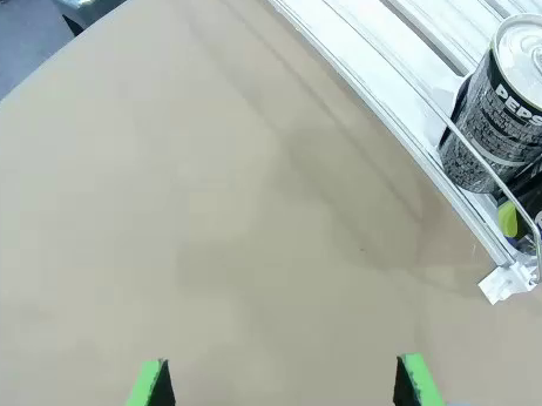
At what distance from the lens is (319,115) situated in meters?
0.29

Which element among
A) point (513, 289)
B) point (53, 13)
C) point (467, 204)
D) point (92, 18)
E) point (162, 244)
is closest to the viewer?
point (513, 289)

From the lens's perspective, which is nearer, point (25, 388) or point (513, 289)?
point (513, 289)

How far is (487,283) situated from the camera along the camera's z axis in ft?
0.78

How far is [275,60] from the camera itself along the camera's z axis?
0.993 ft

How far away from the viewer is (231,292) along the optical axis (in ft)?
0.87

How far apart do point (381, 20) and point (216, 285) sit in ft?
0.74

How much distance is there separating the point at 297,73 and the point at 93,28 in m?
0.20

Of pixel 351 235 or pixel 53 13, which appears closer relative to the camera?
pixel 351 235

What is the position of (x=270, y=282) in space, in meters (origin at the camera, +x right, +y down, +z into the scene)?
(0.000, 0.050, 0.264)

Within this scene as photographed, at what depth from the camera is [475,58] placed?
0.902 ft

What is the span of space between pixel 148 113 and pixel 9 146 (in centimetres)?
14.0

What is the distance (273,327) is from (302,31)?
21.3 cm

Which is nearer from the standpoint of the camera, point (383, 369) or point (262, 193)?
point (383, 369)

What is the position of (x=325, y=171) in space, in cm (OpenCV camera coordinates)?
(3.6, -2.1, 27.6)

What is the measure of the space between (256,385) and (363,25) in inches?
10.39

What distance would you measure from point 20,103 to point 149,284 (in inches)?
8.56

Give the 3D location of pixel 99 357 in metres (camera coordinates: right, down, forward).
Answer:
(-0.122, 0.106, 0.267)

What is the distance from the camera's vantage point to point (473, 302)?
0.792 ft

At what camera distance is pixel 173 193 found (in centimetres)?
28.8

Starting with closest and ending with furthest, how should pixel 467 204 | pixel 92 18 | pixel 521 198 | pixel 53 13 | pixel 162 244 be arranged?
pixel 521 198
pixel 467 204
pixel 162 244
pixel 92 18
pixel 53 13

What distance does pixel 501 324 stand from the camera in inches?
9.25

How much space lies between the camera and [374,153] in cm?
27.4
